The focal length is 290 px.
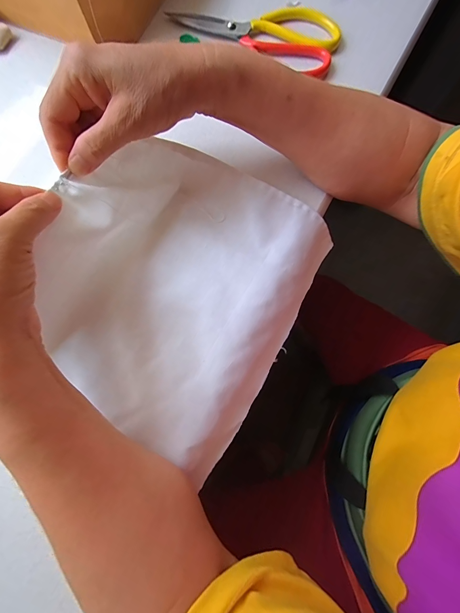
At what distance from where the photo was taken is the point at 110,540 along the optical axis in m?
0.167

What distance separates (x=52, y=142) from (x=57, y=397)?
178 millimetres

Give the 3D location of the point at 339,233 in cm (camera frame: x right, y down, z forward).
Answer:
(22.3, -15.1, 58.7)

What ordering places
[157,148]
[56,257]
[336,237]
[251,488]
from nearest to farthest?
[56,257] → [157,148] → [251,488] → [336,237]

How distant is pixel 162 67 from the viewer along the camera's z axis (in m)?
0.187

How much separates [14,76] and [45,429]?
0.417 m

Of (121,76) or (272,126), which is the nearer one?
(121,76)

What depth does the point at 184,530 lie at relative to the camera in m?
0.196

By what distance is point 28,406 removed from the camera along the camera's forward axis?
0.158m

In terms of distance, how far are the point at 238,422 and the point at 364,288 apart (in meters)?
0.495

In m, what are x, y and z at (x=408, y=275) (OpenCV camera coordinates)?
(0.359, -0.063, 0.584)

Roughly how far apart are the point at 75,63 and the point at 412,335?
0.631 meters

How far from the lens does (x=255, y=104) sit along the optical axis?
214 mm

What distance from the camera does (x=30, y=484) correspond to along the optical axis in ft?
0.519

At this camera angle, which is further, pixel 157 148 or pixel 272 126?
pixel 157 148

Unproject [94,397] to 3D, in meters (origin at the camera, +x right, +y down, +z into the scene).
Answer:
(-0.111, 0.074, 0.239)

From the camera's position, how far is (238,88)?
205 millimetres

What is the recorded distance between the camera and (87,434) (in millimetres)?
178

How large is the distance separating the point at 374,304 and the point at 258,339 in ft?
1.589

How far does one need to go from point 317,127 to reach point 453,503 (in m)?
0.295

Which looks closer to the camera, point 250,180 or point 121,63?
point 121,63

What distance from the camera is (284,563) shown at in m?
0.235

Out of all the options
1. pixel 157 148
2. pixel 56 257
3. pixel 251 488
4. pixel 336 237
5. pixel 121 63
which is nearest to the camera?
pixel 121 63
